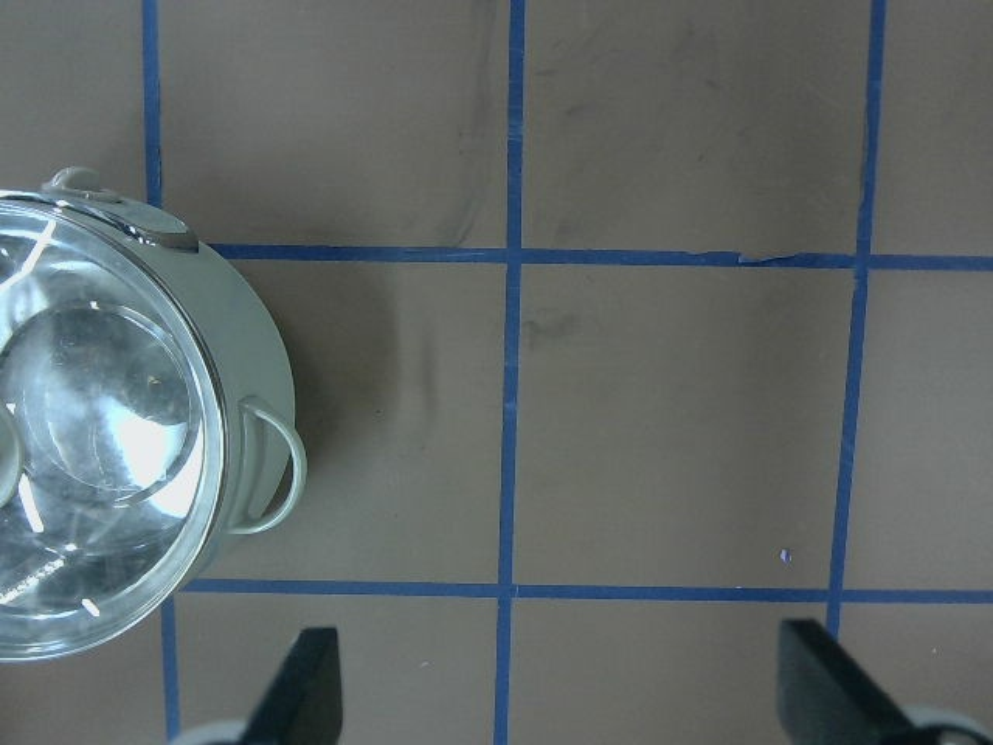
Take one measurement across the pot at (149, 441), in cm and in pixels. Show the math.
True size: about 22.8 cm
Edges: (152, 207), (152, 610)
Size in pixels = 610 - 207 = 403 px
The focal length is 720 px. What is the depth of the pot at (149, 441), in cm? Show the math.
Distance from the camera = focal length * true size / size in pixels = 720 * 22.8 / 403 = 40.7 cm
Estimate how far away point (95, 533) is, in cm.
44.0
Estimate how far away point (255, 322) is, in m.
0.44
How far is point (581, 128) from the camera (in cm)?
47.7
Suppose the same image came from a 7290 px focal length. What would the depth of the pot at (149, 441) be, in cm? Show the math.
Distance from the camera = focal length * true size / size in pixels = 7290 * 22.8 / 403 = 412.4 cm
